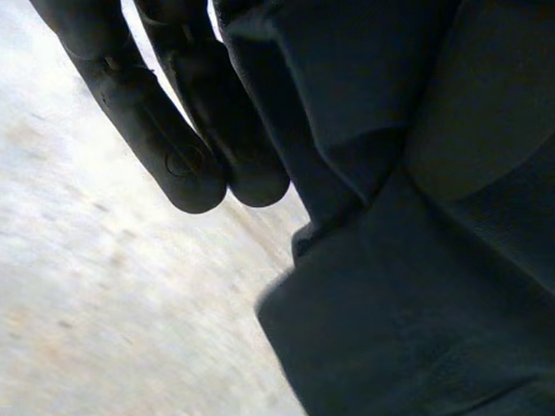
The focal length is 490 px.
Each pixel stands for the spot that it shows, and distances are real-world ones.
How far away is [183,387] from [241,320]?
0.111 m

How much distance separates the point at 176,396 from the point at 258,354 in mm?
113

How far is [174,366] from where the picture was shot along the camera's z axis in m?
0.638

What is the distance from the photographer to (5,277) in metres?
0.663

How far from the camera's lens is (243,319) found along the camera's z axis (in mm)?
658

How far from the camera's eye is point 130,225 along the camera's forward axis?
0.685 meters

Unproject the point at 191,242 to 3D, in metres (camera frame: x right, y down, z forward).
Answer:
(-0.116, 0.048, 0.681)

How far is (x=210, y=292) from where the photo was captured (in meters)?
0.665

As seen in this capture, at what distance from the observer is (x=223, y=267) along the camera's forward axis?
2.210 ft

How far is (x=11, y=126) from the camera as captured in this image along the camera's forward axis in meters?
0.702

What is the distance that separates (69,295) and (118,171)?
177 mm

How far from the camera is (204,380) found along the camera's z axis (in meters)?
0.634

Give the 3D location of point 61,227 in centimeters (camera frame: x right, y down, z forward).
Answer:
(-28.9, 2.7, 68.1)

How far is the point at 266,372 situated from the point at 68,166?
39.1 cm

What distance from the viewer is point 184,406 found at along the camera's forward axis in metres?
0.623

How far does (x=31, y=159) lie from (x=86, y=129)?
0.272ft

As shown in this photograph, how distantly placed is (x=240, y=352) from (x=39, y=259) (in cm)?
29.4

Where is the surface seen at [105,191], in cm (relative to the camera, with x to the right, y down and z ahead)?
(-23.5, -2.2, 69.4)
